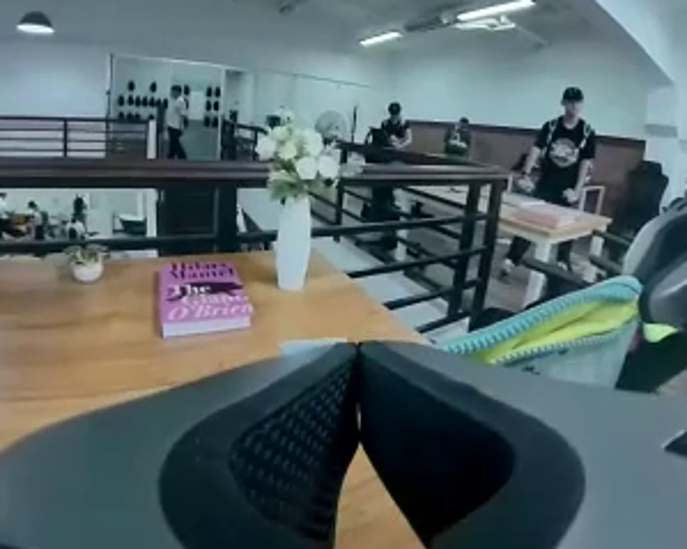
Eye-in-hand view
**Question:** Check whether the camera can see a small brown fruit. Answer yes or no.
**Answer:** no

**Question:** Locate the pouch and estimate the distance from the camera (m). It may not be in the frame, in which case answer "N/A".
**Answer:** 566,320, 0.17 metres

